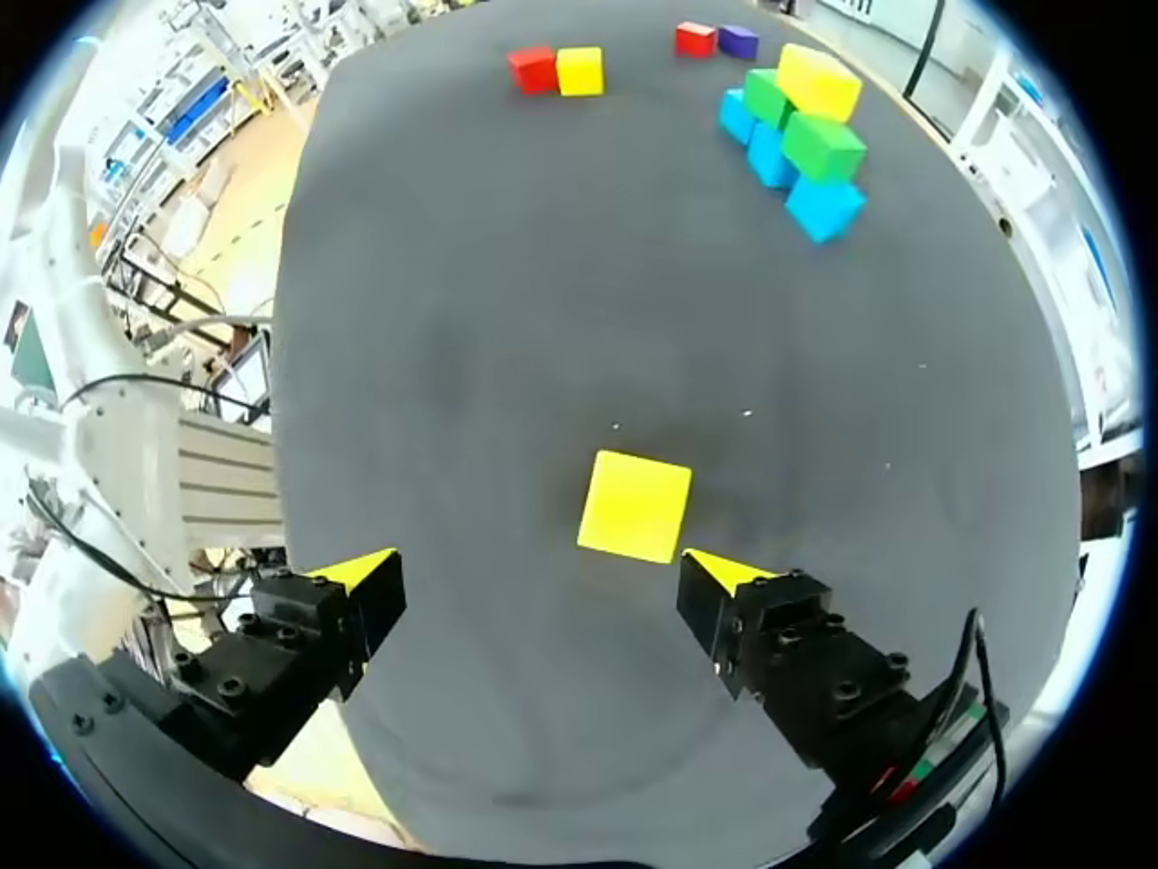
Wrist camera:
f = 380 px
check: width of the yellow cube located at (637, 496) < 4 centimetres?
yes
